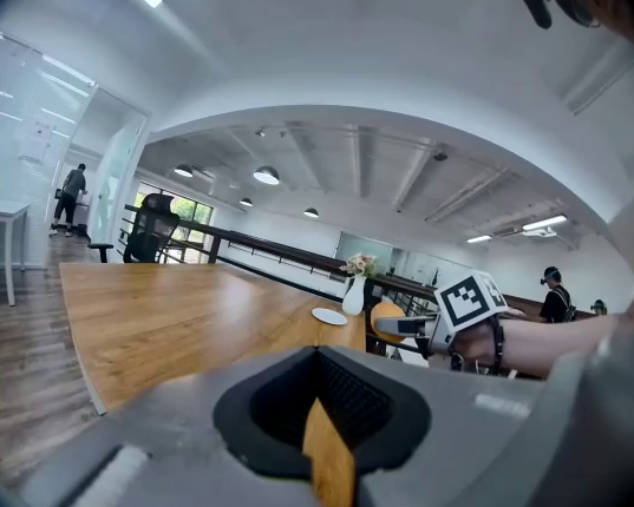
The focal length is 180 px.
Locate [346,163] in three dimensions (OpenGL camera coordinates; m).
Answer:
(0.811, 2.438, -4.483)

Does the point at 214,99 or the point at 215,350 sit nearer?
the point at 215,350

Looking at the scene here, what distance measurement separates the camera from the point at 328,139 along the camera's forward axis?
12.042 feet

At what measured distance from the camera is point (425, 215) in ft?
18.946

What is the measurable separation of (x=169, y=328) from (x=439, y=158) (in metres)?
3.192

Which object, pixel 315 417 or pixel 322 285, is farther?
pixel 322 285

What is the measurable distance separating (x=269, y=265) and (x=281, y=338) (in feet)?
22.161

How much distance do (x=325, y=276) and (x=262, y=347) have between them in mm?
6290

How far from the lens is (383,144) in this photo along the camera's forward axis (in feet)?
10.917

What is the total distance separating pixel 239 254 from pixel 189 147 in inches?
176.90

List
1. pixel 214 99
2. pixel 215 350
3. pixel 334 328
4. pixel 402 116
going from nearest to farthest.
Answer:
pixel 215 350
pixel 334 328
pixel 402 116
pixel 214 99

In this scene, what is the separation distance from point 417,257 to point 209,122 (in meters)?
6.625

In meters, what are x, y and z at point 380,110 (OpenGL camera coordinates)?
(0.482, 1.060, -1.075)

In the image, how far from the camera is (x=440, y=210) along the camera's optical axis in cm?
487.5

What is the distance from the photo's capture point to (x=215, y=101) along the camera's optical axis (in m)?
1.522

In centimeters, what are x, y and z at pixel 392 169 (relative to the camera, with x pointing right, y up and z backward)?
(193.1, 214.1, -411.3)

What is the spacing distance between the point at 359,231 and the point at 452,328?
6083 millimetres

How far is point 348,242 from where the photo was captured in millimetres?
6341

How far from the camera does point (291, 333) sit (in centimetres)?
52.8

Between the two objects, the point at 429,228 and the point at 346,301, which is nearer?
the point at 346,301

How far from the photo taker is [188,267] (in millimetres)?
828

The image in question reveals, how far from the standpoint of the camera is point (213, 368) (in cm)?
27.8

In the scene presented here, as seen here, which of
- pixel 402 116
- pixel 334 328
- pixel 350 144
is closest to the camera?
pixel 334 328
